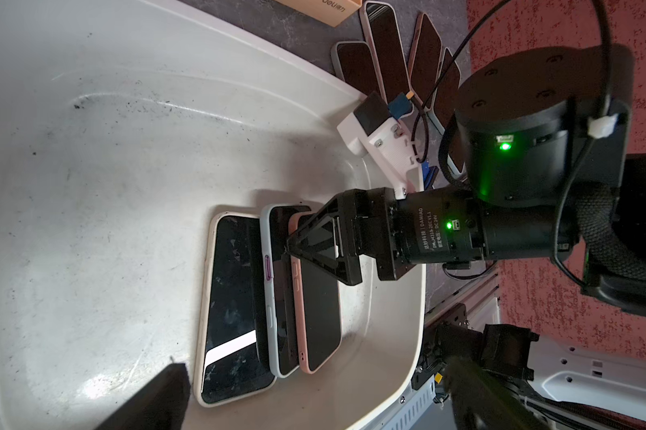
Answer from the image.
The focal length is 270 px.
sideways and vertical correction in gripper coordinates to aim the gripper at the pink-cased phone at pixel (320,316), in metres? It's 0.001 m right and 0.122 m down.
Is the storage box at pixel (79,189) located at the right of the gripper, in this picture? No
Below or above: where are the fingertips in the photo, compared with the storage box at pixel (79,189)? The fingertips appear below the storage box at pixel (79,189) in the photo.
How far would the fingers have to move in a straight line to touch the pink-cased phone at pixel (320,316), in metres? 0.190 m from the fingertips.
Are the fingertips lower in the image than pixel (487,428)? No.
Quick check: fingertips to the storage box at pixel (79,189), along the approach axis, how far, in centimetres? 11.0 cm ahead.
